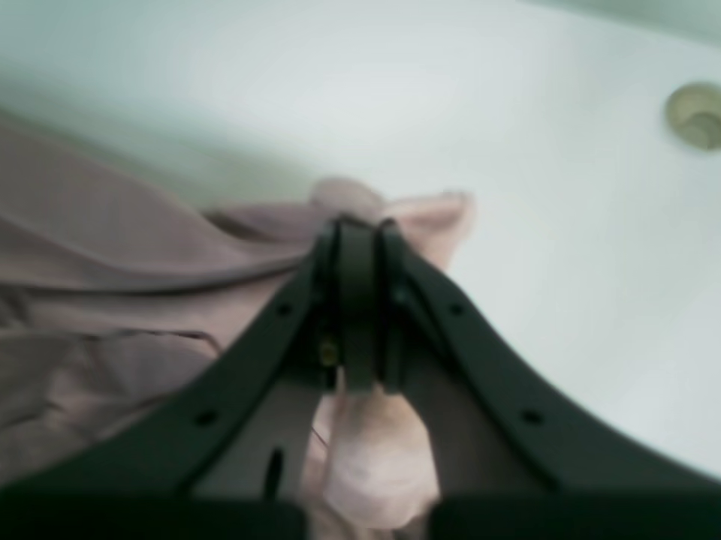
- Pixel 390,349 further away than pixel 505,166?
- No.
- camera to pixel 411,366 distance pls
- Around 3.6 inches.
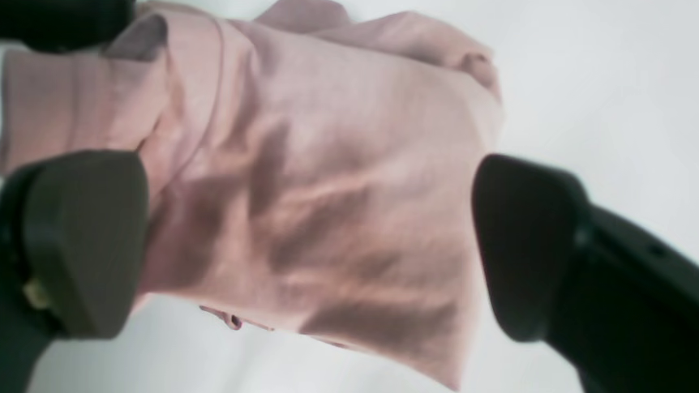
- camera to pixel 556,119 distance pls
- Around 10.6 inches.
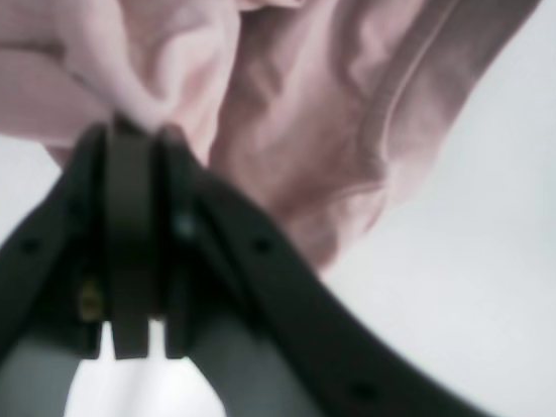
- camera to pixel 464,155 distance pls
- Around 8.2 inches.
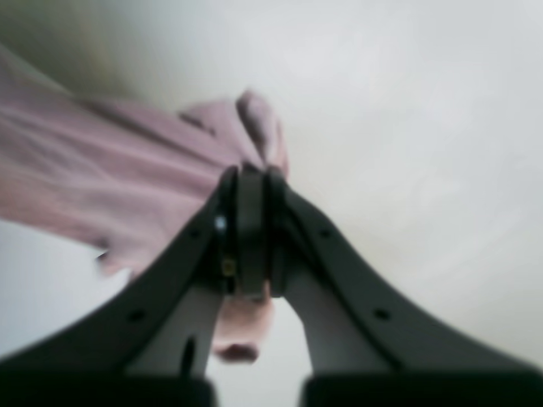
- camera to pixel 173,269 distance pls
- Around 2.8 inches.
